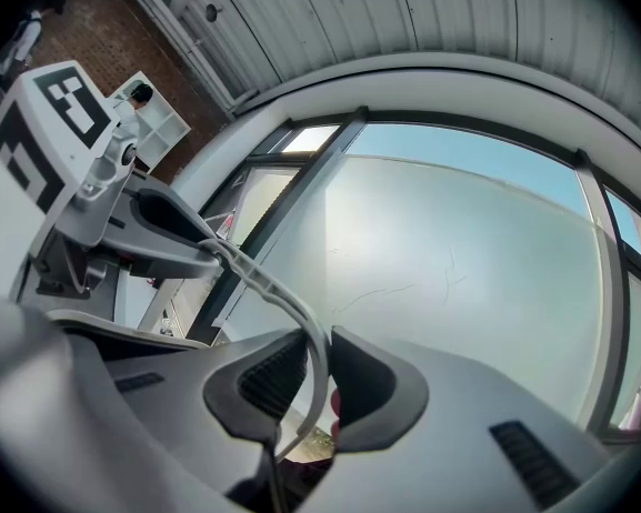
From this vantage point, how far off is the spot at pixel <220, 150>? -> 46.9 inches.
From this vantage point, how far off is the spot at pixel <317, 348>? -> 3.9 inches.
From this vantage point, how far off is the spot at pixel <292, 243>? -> 32.5 inches.
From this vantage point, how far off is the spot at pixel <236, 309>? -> 31.2 inches.
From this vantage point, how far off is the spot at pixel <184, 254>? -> 4.4 inches.
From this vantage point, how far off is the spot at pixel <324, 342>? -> 4.0 inches.
